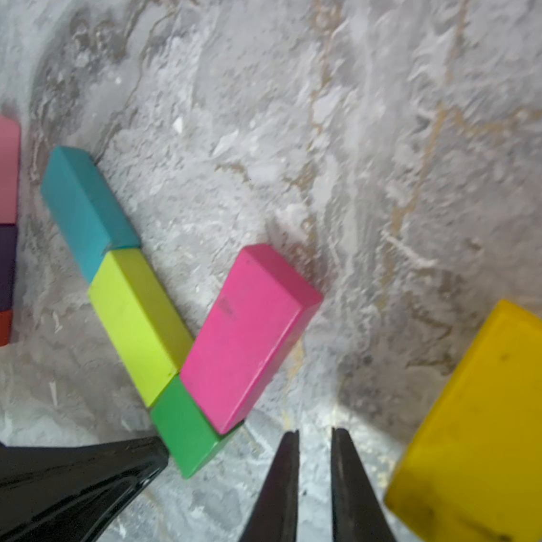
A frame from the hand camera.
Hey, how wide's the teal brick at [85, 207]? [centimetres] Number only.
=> 3.2
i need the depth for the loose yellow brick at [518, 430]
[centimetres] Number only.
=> 7.1
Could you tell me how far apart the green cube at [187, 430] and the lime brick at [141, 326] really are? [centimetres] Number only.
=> 4.4
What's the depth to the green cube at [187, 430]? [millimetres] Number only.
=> 127
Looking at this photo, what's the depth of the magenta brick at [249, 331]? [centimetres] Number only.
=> 10.6
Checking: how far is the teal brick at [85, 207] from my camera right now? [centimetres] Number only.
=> 14.7
